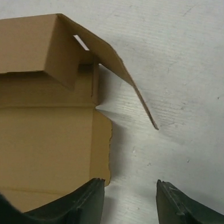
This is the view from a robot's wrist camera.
### Depth of the box at (22, 141) from the viewer? A rough figure will do. Spell it out.
two hundred sixty-two millimetres

### Is distance camera to pixel (21, 149) smaller than 200 millimetres? Answer yes or no.
no

### How far back from the lens is pixel (80, 136)? A rough figure will do. Spell it out.
two hundred forty-three millimetres

### Estimate how far from the lens pixel (64, 11) is. A rough figure will do. Spell it out.
two hundred seventy-seven millimetres

### depth from camera for pixel (187, 144)
A rough figure will do. Spell it out.
two hundred sixteen millimetres

### Based on this photo, what's the distance between the box at (22, 141) and pixel (135, 195)? A rough figure will do. Spell it out.
one hundred thirty-nine millimetres

### What's the range from the camera to pixel (126, 46)? A rough figure will do. Spell it out.
two hundred forty-eight millimetres

